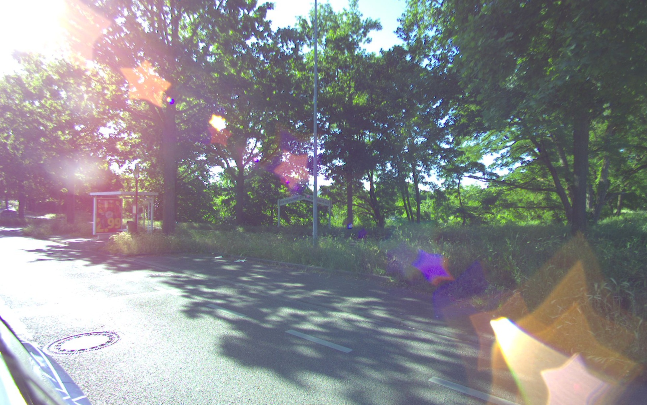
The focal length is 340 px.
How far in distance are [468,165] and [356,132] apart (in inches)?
429

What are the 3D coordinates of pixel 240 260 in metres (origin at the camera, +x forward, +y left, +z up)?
(10.34, 2.40, -1.75)

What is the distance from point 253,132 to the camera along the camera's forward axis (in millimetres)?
15507

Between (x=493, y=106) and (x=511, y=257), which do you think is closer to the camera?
(x=493, y=106)

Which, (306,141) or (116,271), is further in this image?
(306,141)

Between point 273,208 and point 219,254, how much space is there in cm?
1783

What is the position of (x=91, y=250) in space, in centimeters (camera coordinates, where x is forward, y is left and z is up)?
(1371, 926, -194)

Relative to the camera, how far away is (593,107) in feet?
27.6

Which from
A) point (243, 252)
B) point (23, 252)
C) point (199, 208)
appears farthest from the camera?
point (199, 208)

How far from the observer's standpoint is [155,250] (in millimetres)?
11775

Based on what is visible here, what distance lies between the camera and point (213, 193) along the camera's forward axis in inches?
1363

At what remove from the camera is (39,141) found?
20.0 metres

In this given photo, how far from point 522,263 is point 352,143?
35.6 ft

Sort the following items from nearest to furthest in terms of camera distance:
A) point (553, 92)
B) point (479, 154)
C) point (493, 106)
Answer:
point (553, 92), point (493, 106), point (479, 154)

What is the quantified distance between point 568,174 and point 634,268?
21242 mm

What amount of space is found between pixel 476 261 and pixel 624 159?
17.1 m

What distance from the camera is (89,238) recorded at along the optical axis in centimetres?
1930

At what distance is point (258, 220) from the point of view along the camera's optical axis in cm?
2590

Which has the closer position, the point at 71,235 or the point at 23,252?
the point at 23,252

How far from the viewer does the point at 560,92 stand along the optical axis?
3439 millimetres

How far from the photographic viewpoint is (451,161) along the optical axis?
21.5m

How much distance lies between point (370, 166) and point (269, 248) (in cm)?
567

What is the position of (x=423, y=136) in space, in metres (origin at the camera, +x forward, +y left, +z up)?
(21.67, -6.73, 4.03)
